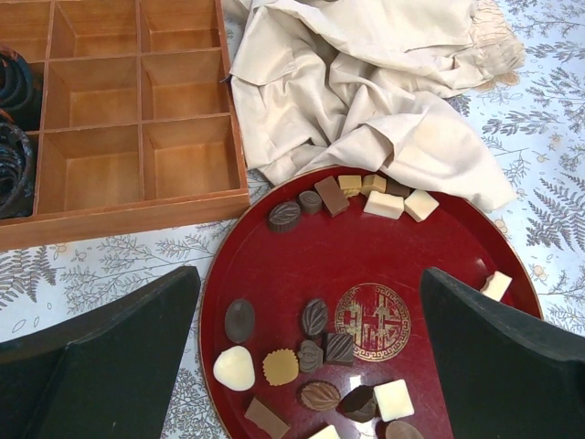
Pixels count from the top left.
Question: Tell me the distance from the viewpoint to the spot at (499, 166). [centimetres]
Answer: Relative to the camera, the spot at (499, 166) sits at a depth of 39 centimetres.

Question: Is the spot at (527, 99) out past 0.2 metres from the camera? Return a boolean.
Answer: True

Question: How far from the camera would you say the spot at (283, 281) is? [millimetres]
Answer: The distance from the camera to the spot at (283, 281) is 360 millimetres.

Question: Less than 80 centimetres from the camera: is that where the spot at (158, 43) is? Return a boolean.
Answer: True

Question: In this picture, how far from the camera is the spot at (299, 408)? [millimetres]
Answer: The z-distance from the camera to the spot at (299, 408) is 314 millimetres.

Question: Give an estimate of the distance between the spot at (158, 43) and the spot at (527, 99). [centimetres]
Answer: The segment joining the spot at (158, 43) and the spot at (527, 99) has a length of 45 centimetres.

